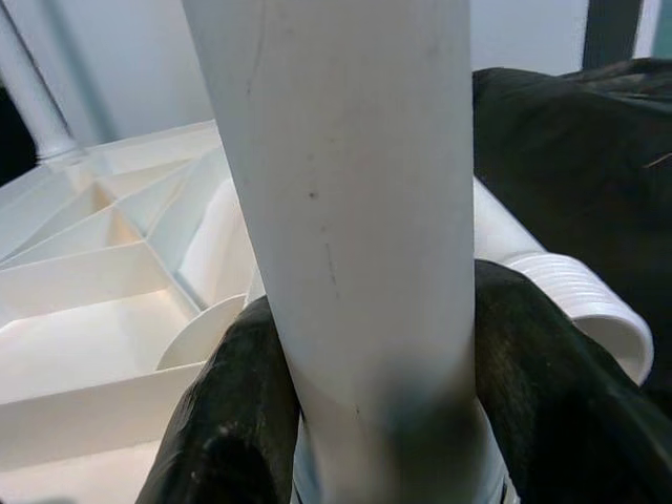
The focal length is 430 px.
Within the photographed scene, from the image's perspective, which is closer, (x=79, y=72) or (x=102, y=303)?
(x=102, y=303)

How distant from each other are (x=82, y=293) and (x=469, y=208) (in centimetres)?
26.9

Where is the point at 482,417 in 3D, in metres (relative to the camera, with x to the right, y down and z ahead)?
(0.026, 0.030, 0.076)

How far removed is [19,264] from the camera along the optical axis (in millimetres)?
286

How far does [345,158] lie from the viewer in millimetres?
53

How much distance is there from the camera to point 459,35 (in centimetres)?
5.4

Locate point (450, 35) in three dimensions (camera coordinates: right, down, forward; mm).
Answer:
(14, -27, 53)

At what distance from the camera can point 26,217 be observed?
38.5 cm

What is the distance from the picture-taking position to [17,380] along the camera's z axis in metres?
0.207

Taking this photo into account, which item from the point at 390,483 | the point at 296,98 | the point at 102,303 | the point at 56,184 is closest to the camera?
the point at 296,98

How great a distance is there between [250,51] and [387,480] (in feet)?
0.233

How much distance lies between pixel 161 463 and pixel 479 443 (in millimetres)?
54

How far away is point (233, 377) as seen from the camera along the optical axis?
2.48 inches

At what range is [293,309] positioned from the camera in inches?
2.50

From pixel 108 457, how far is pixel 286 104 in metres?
0.150

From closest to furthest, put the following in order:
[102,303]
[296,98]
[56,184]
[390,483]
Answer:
[296,98], [390,483], [102,303], [56,184]

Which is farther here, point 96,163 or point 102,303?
point 96,163

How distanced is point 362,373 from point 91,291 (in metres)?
0.252

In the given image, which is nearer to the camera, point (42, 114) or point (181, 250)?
point (181, 250)

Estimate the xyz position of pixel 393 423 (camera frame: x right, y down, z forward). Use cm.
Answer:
(0.9, 2.8, 6.8)

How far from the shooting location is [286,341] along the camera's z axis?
0.068m

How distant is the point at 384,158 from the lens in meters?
0.054
